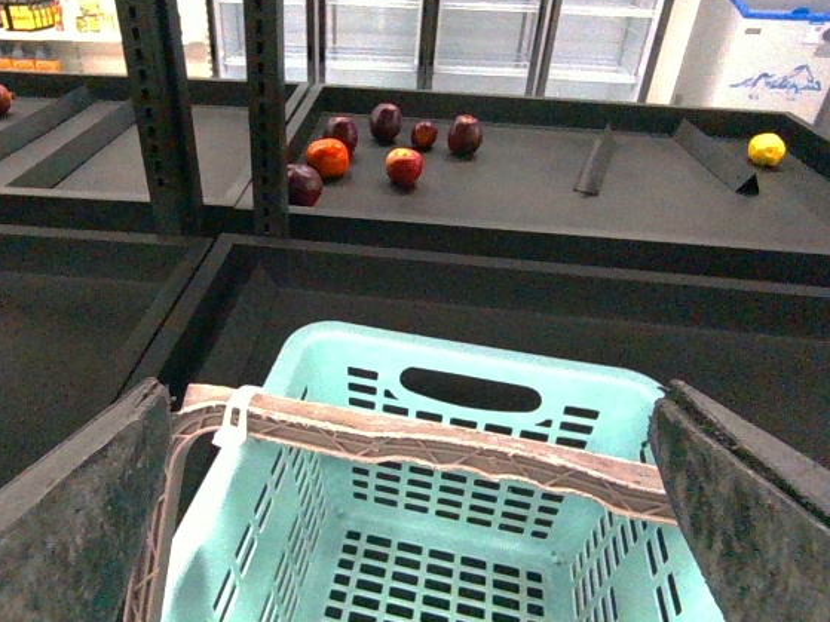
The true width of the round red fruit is 0.075 m.
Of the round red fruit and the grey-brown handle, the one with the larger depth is the round red fruit.
